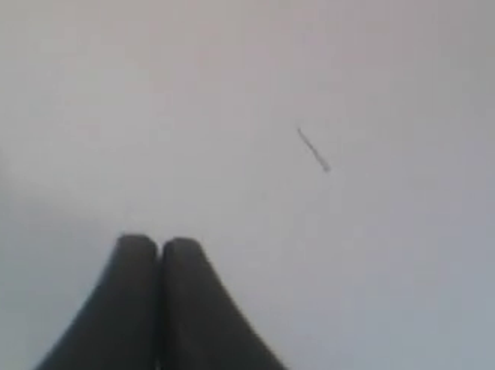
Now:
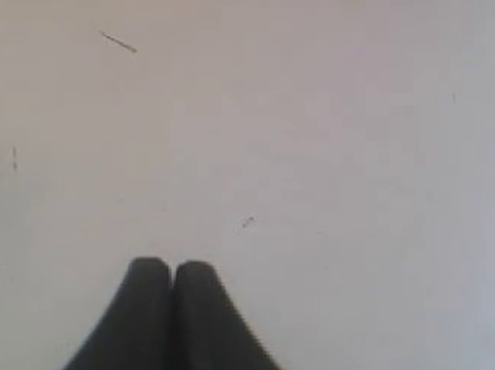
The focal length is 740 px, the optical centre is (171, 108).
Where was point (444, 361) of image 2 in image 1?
out of view
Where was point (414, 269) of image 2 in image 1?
out of view
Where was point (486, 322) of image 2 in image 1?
out of view
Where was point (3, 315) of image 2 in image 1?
out of view
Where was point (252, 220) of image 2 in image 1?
out of view
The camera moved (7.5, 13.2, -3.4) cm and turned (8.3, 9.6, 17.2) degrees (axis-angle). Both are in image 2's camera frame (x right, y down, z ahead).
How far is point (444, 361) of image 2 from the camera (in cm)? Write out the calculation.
Match in image 1: out of view, so can't triangulate
Depth ≈ 27.5 cm
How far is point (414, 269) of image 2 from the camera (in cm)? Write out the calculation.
Match in image 1: out of view, so can't triangulate
Depth ≈ 31.1 cm
